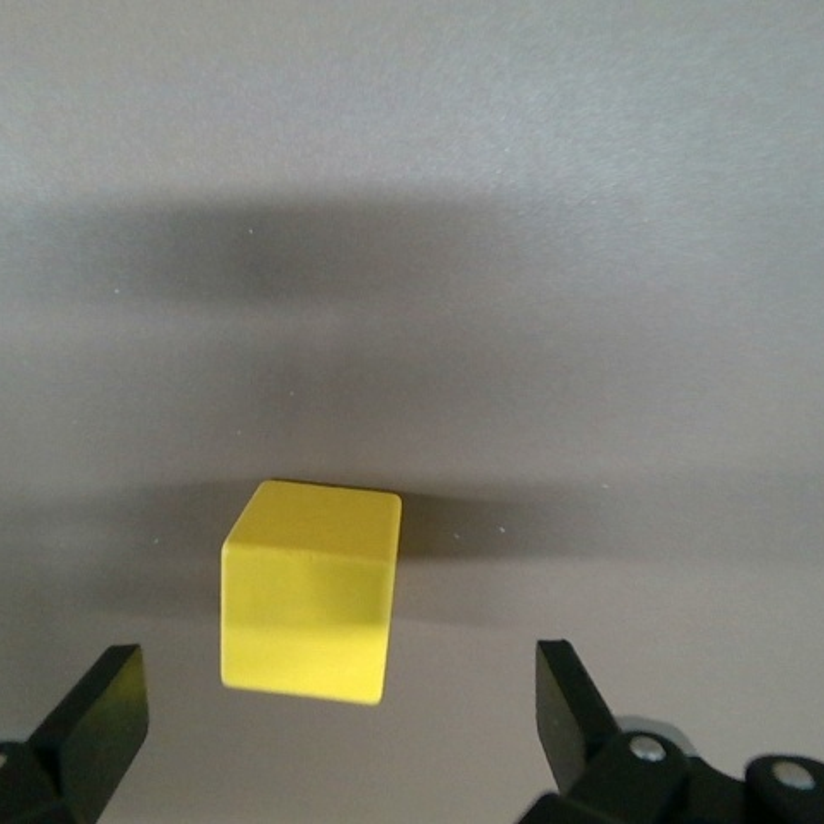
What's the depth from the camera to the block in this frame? 196 millimeters
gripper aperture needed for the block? 52 millimeters
